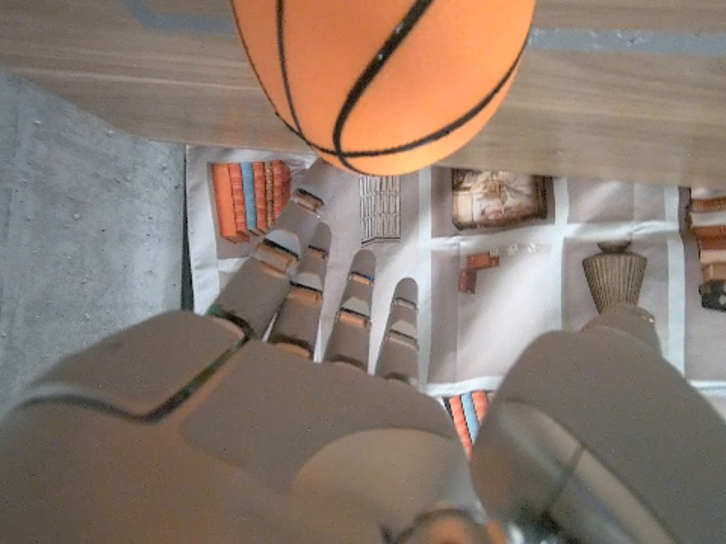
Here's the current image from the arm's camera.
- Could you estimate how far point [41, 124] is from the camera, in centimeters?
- It's about 42.4 cm away.
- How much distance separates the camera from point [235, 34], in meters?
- 0.268 m, roughly.
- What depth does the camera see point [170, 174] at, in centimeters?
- It's 61.7 cm away.
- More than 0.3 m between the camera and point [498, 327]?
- yes
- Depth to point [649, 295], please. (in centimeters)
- Looks like 41.7 cm.
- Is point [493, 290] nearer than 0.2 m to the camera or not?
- no
